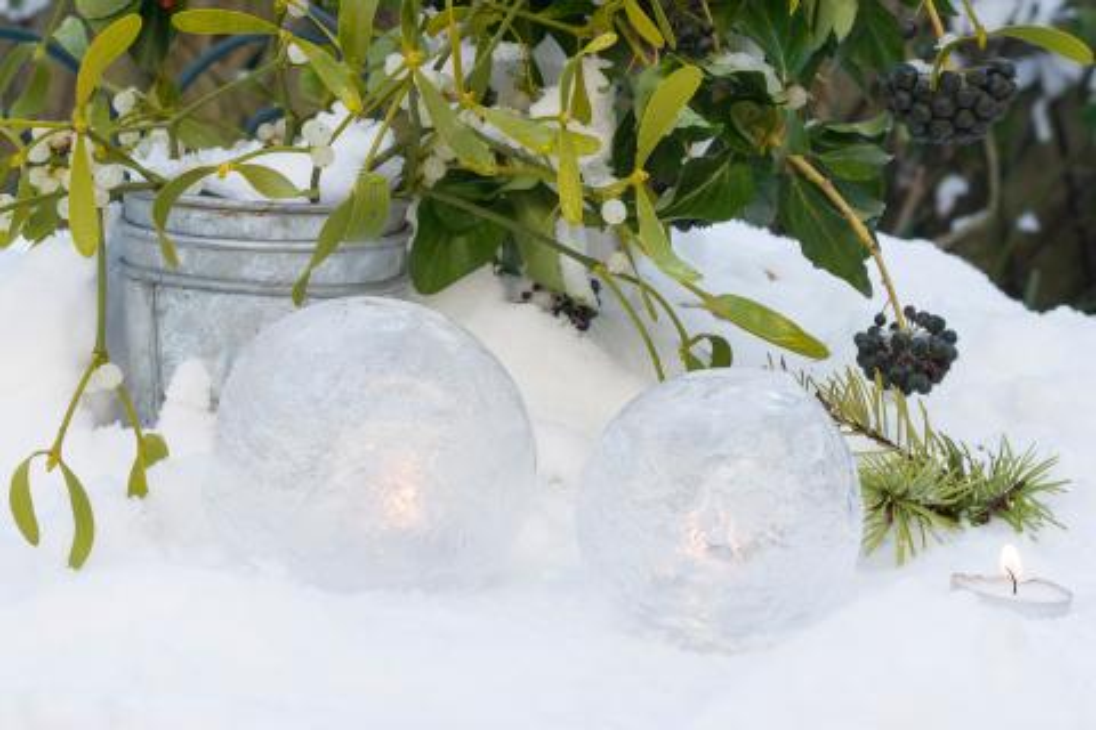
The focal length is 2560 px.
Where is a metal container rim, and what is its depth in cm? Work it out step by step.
Pixel: (243, 204)
Edge pixels: (126, 195), (405, 204)
Size in pixels = √((405 − 126)² + (204 − 195)²) = 279 px
Real size ≈ 10.8 cm
Distance from the camera = focal length × real size ÷ size in pixels = 2560 × 10.8 ÷ 279 = 99.1 cm
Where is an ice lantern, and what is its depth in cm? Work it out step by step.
Pixel: (373, 450)
Edge pixels: (220, 414), (533, 487)
Size in pixels = √((533 − 220)² + (487 − 414)²) = 321 px
Real size ≈ 10.9 cm
Distance from the camera = focal length × real size ÷ size in pixels = 2560 × 10.9 ÷ 321 = 86.9 cm
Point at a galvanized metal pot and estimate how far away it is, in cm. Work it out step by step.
Pixel: (224, 281)
Edge pixels: (108, 320), (407, 226)
Size in pixels = √((407 − 108)² + (320 − 226)²) = 313 px
Real size ≈ 12.4 cm
Distance from the camera = focal length × real size ÷ size in pixels = 2560 × 12.4 ÷ 313 = 101.4 cm
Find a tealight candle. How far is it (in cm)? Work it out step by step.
Pixel: (1017, 589)
Edge pixels: (955, 573), (1072, 603)
Size in pixels = √((1072 − 955)² + (603 − 573)²) = 121 px
Real size ≈ 4.0 cm
Distance from the camera = focal length × real size ÷ size in pixels = 2560 × 4.0 ÷ 121 = 84.6 cm
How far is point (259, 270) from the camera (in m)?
1.004
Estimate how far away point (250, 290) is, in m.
1.009
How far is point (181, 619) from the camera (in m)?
0.842
